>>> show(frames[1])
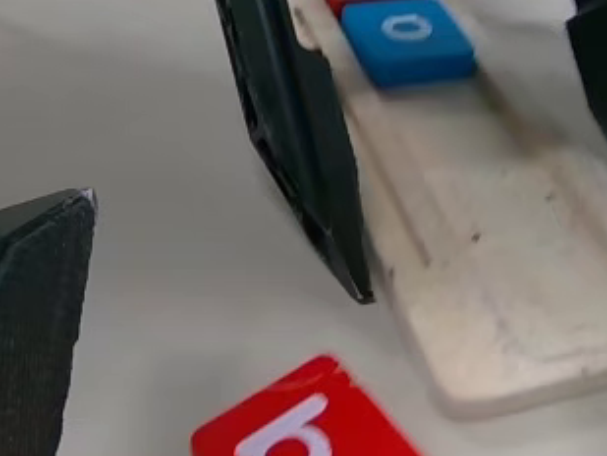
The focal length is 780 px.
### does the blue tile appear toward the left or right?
Right

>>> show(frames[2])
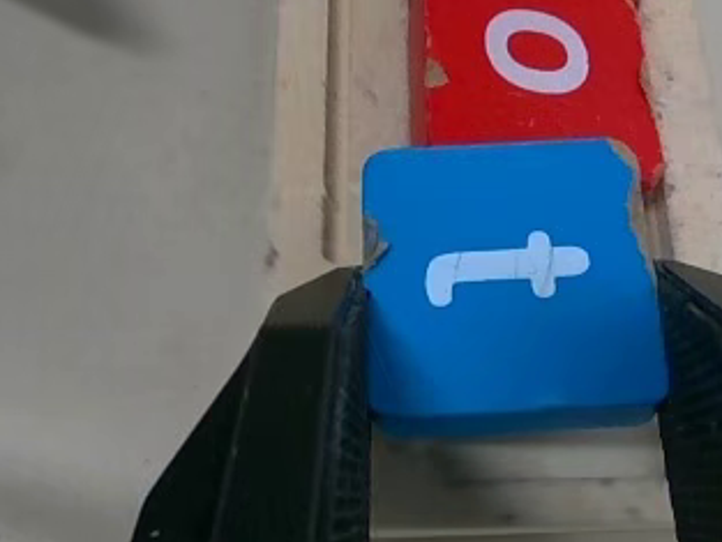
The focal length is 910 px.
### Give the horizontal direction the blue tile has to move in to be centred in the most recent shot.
Left

